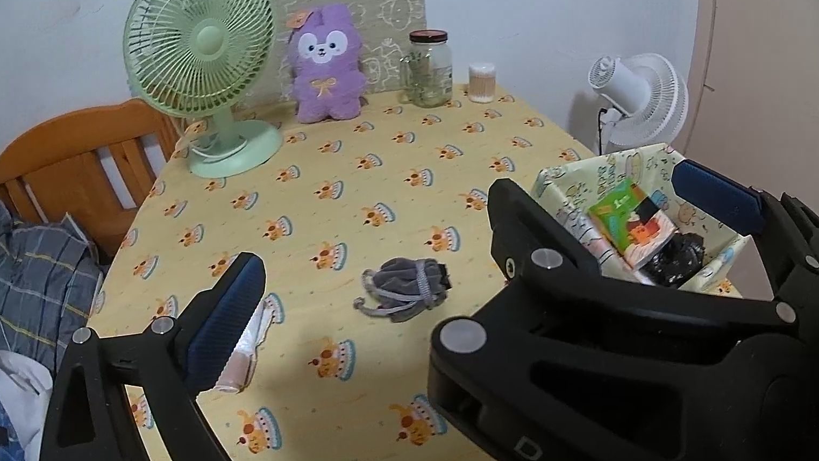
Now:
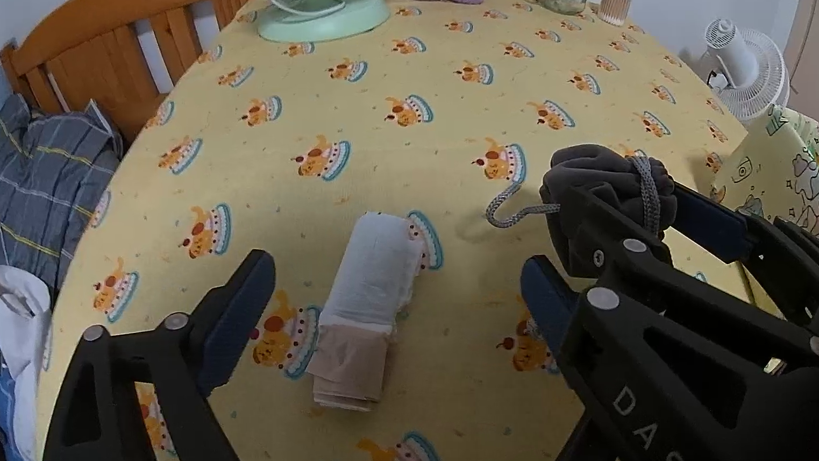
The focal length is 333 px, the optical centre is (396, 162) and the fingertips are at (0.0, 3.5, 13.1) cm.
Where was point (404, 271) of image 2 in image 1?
[259, 326]
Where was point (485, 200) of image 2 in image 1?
[313, 285]
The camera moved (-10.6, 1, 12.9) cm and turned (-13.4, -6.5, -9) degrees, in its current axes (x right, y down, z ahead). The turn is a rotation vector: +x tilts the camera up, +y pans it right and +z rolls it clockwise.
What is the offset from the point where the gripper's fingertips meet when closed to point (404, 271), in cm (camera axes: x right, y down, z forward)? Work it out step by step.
In image 1: (259, 326)
Lens distortion: too large to triangulate
Depth by eye ≈ 14.8 cm
Right of the camera ≈ 0.4 cm
Down from the camera ≈ 5.0 cm
From the fingertips = (right, down, depth) − fingertips = (0.4, 5.0, 14.8) − (0.0, 3.5, 13.1) = (0.4, 1.5, 1.7) cm
Between the fingers? no
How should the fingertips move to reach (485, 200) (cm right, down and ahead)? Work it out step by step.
In image 1: (313, 285)
Lens distortion: too large to triangulate
Depth by eye ≈ 18.8 cm
Right of the camera ≈ 5.2 cm
Down from the camera ≈ 2.2 cm
From the fingertips = (right, down, depth) − fingertips = (5.2, 2.2, 18.8) − (0.0, 3.5, 13.1) = (5.2, -1.3, 5.7) cm
Between the fingers? no
